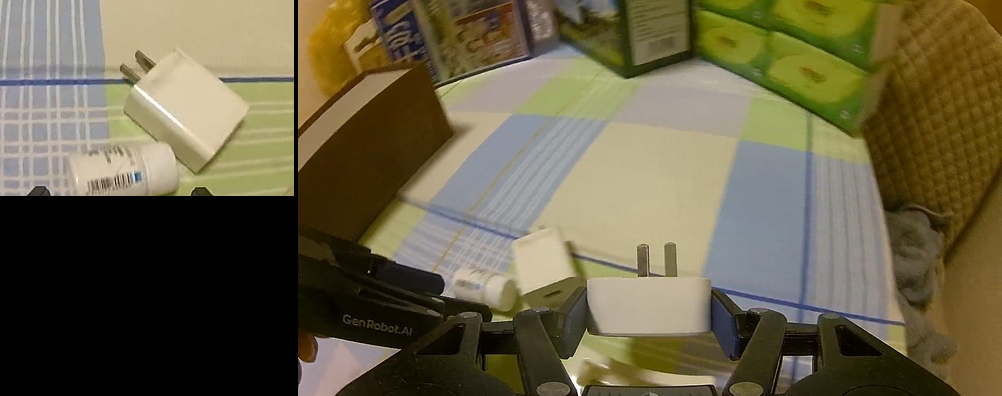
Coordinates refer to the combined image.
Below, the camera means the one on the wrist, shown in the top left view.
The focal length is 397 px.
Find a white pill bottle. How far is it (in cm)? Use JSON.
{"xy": [123, 178], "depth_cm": 16.5}
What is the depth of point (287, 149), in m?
0.213
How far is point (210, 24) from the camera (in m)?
0.244
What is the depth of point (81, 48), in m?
0.220
